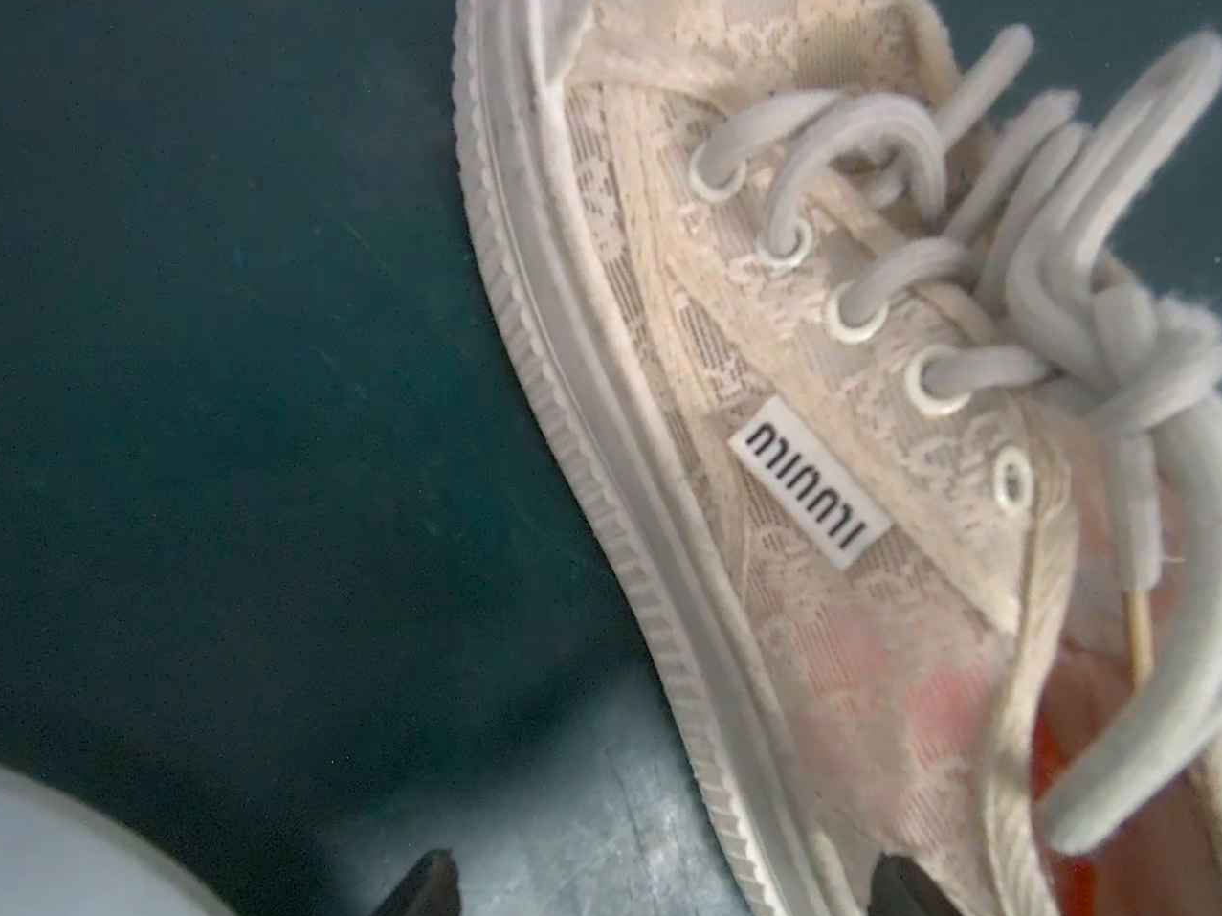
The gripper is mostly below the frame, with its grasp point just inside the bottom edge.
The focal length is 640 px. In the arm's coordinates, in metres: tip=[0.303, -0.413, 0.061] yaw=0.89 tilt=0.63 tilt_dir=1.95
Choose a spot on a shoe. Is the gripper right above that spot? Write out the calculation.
Shoe: pixel (902, 445)
Where the gripper would land: (595, 803)
Gap right in the image: about 0.040 m
Gap up in the image: about 0.067 m
Image right, in the arm's axes = (cos(yaw), sin(yaw)) = (cos(0.89), sin(0.89)) = (0.629, 0.777)
Image up, in the arm's axes = (-sin(yaw), cos(yaw)) = (-0.777, 0.629)
Move = gap right * image right + gap up * image up = 0.040 * (0.629, 0.777) + 0.067 * (-0.777, 0.629) = (-0.027, 0.073) m
New position = tip + move = (0.303, -0.413) + (-0.027, 0.073) = (0.276, -0.340) m
Distance to move = sqrt((-0.027)^2 + 0.073^2) = 0.078 m
Lined up (within 0.02 m)? 0.078 >= 0.02, so no
